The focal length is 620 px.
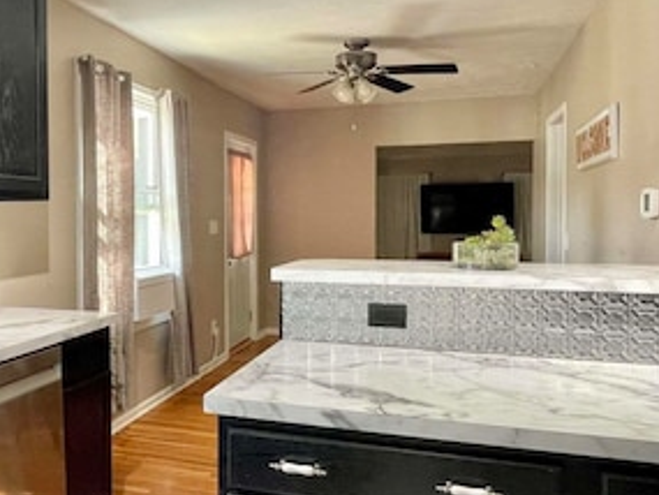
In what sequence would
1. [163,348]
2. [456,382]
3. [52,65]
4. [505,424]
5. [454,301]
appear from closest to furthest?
[505,424]
[456,382]
[454,301]
[52,65]
[163,348]

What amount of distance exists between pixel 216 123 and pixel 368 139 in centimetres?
187

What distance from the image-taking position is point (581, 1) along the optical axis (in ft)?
11.4

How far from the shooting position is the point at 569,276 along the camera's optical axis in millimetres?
1873

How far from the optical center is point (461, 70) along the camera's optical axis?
5.16 metres

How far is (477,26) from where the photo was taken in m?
3.98

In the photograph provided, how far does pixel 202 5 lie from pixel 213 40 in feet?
2.30

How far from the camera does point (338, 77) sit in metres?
4.16

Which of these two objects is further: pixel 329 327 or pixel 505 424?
pixel 329 327

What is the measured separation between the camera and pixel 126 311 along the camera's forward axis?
3.56 metres

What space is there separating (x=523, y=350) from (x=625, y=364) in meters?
0.26

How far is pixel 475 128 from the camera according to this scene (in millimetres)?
6421

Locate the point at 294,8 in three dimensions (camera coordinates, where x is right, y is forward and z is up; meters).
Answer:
(-0.21, 3.42, 1.34)

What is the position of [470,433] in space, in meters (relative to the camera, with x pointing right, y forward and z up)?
(0.28, 1.32, -0.38)

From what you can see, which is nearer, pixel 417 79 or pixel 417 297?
pixel 417 297

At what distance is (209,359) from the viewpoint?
5214 mm

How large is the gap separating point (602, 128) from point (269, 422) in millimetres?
2611

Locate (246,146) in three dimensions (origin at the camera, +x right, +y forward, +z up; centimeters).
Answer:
(-89, 623, 104)

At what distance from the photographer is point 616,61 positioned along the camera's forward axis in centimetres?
313

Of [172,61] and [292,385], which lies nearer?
[292,385]

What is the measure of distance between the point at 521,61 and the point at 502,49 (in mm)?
427

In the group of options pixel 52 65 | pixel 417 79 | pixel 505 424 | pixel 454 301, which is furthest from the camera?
pixel 417 79

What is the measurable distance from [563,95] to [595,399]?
3647mm
